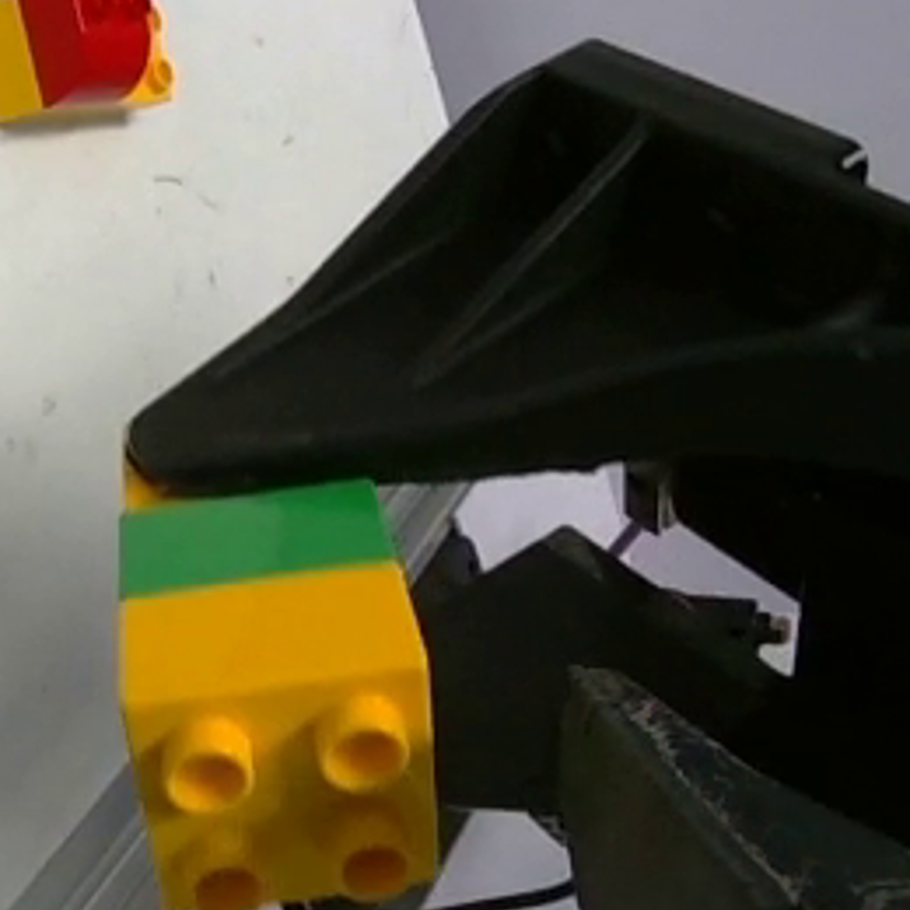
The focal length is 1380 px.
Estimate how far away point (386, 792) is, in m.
0.15
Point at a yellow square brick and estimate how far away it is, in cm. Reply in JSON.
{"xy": [271, 694], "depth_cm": 14.1}
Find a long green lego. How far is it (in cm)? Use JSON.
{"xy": [187, 544], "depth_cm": 16.1}
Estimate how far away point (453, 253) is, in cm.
19.0
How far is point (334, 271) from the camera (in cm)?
18.8
